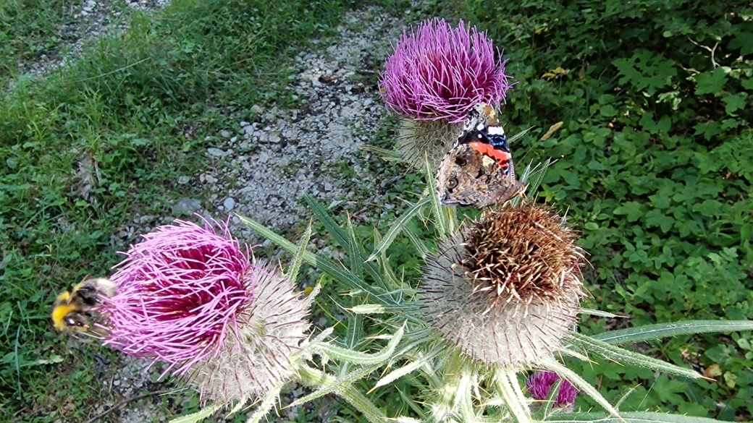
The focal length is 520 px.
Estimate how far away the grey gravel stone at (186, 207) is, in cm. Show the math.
Opposite edges: (172, 205), (201, 207)
Physical size ~ 2.5 cm
Size in pixels = sqrt((201 - 172)**2 + (207 - 205)**2) = 29 px
Depth = focal length * physical size / size in pixels = 520 * 2.5 / 29 = 44.8 cm
